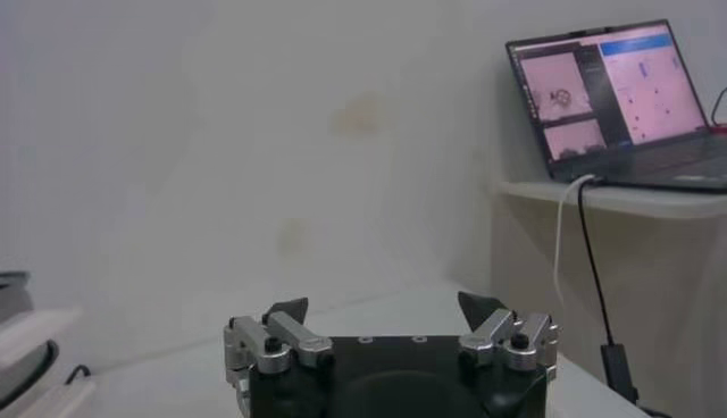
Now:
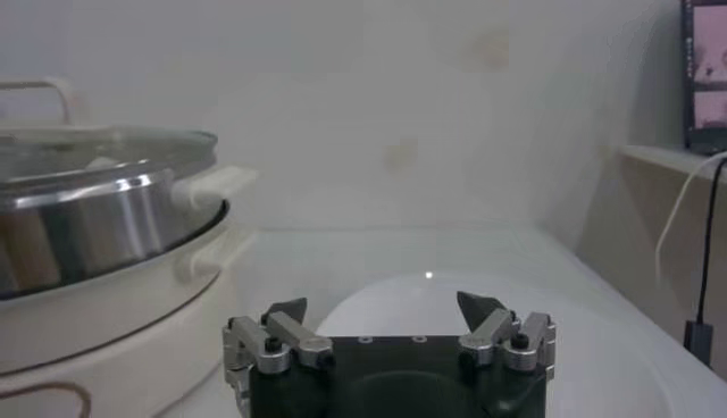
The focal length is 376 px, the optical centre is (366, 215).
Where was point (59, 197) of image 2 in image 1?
out of view
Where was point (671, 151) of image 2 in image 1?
[541, 184]
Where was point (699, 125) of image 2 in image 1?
[556, 157]
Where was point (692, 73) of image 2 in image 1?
[536, 113]
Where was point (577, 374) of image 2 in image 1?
out of view
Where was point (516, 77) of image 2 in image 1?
[389, 141]
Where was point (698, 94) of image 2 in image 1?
[547, 131]
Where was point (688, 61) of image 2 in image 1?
[530, 104]
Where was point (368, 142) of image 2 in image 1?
[255, 231]
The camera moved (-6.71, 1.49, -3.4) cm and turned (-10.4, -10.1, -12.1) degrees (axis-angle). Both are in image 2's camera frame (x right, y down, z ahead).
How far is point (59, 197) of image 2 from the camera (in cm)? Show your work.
In image 1: out of view, so can't triangulate
Depth by eye ≈ 23.8 cm
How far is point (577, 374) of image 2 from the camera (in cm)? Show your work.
In image 1: out of view, so can't triangulate
Depth by eye ≈ 34.1 cm
